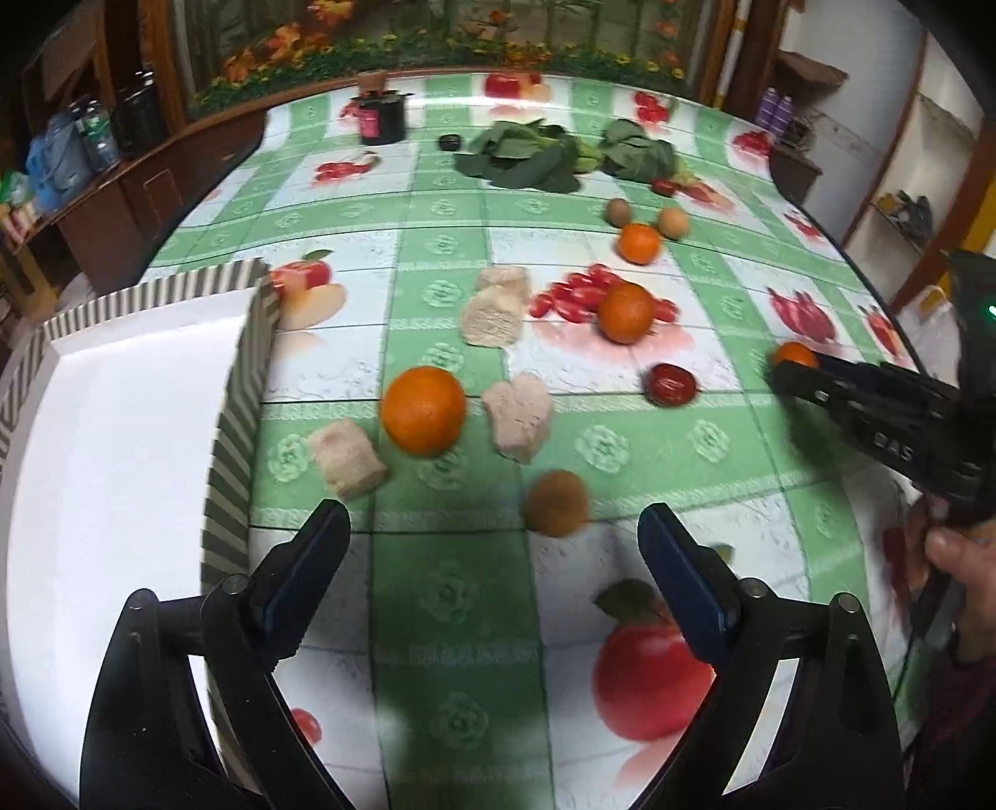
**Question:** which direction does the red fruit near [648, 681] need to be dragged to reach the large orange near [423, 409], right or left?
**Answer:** Left.

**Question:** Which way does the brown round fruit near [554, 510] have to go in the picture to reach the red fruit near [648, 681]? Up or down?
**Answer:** Down.

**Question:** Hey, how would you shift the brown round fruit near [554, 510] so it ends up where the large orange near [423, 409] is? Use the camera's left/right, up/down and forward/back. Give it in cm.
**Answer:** 4.8cm to the left, 3.9cm up, 0.8cm back.

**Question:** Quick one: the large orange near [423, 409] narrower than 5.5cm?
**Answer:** Yes.

